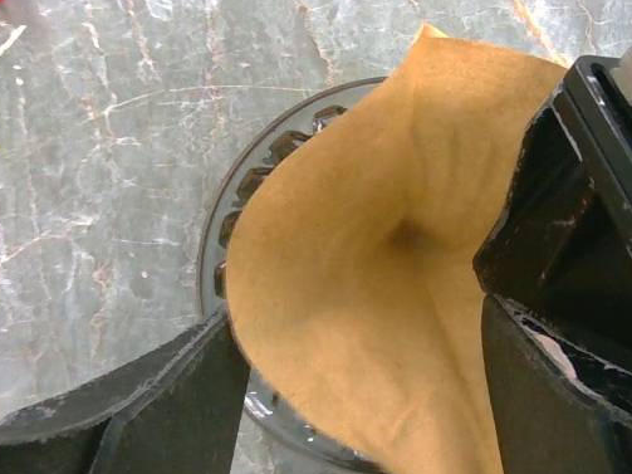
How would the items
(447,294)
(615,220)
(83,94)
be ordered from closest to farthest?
(615,220) < (447,294) < (83,94)

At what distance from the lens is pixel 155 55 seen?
0.956ft

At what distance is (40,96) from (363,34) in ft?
0.56

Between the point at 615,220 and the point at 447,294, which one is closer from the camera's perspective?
the point at 615,220

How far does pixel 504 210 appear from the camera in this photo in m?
0.14

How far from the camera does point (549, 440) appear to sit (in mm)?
88

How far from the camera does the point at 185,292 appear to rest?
0.963 ft

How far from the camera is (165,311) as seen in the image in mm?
293

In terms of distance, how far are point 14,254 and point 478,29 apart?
273 mm

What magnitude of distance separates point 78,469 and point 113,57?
0.877 ft

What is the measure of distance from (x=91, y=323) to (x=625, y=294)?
10.32 inches

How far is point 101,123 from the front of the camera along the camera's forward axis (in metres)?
0.29

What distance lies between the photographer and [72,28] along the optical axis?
0.29 meters

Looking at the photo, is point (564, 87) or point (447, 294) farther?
point (447, 294)

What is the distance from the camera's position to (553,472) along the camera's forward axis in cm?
8.6

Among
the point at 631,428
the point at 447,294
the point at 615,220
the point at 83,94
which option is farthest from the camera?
the point at 83,94

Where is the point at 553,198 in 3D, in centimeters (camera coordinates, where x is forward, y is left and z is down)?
(11.6, -5.3, -0.9)

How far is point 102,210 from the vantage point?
29.2 cm

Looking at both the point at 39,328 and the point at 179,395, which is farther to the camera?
the point at 39,328

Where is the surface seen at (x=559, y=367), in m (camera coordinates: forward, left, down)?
(0.089, -0.042, 0.022)

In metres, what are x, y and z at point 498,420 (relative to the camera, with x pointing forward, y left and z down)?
(0.125, -0.043, 0.044)

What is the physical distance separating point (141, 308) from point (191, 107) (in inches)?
4.25

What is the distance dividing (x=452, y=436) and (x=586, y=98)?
0.08 m
